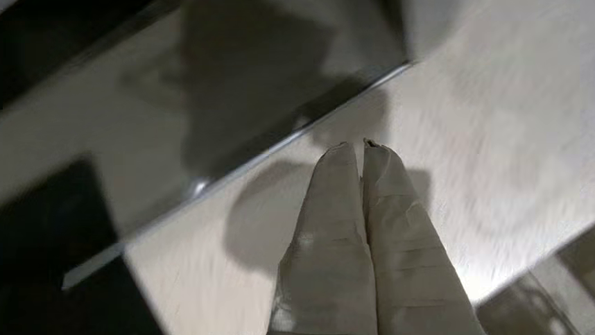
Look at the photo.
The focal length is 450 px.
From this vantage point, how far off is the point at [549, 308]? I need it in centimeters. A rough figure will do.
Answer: Estimated at 34 cm.
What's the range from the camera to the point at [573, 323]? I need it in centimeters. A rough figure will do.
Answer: Looks like 33 cm.
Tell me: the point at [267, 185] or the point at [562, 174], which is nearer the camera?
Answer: The point at [562, 174] is closer.
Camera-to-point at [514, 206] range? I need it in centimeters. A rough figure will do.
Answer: Looks like 36 cm.
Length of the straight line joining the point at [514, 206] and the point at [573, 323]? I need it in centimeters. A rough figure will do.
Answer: Straight line: 10 cm.
